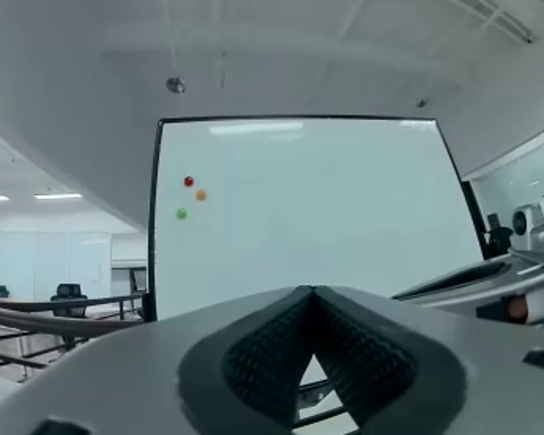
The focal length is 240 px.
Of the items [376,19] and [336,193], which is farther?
[376,19]

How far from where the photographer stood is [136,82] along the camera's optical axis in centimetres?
259.6

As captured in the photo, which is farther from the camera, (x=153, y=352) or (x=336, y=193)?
(x=336, y=193)

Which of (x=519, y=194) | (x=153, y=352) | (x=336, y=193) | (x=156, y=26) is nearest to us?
(x=153, y=352)

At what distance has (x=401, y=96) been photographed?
10.400 ft

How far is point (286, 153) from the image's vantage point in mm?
793

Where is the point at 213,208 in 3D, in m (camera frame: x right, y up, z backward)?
(-0.178, 0.024, -0.730)

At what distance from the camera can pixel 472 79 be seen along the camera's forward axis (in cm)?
256.5

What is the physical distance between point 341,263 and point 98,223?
5.482m

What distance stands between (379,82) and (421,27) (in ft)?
3.396

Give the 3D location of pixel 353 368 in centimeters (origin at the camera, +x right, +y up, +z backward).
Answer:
(2.8, -5.8, -8.1)

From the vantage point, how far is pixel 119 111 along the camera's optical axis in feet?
8.949

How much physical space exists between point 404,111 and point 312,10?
257.9cm

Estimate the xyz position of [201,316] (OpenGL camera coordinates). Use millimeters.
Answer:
(-27, -37, -89)

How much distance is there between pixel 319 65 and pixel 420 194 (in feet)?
8.561

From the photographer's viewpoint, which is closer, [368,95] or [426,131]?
[426,131]

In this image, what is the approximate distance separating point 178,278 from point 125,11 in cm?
266.9

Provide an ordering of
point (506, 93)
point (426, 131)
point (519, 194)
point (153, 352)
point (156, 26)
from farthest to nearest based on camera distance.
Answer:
point (519, 194), point (506, 93), point (156, 26), point (426, 131), point (153, 352)

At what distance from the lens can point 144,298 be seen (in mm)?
650

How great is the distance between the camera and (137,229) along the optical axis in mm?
4140

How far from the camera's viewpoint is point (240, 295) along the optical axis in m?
0.680

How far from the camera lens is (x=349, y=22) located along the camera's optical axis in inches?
78.19

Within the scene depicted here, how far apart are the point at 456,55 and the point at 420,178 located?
3277 millimetres
